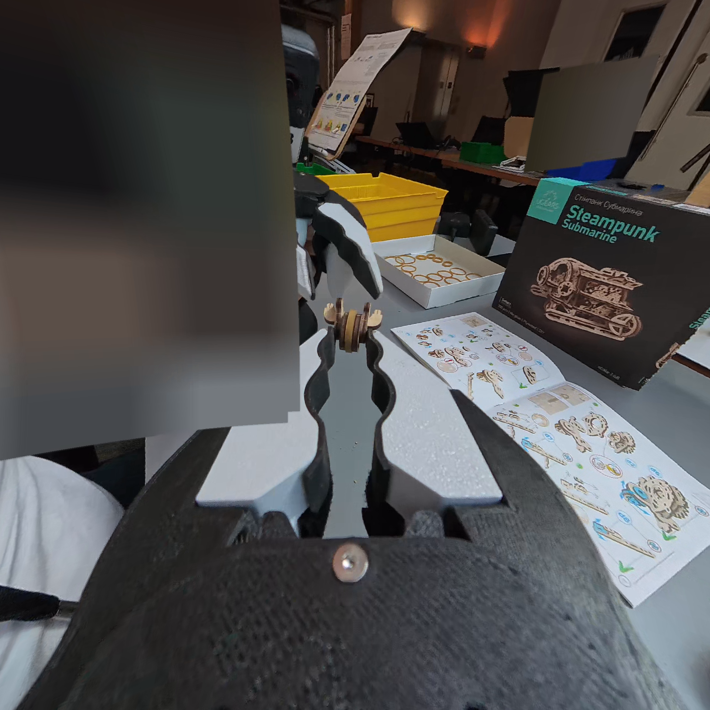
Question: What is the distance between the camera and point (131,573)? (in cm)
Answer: 5.2 cm

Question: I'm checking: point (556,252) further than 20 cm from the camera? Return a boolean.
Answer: true

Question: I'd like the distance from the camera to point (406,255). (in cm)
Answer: 58.9 cm

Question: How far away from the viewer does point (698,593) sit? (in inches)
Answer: 7.4 in

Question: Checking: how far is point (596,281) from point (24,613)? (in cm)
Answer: 50.8 cm

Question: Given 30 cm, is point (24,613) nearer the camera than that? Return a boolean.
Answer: true

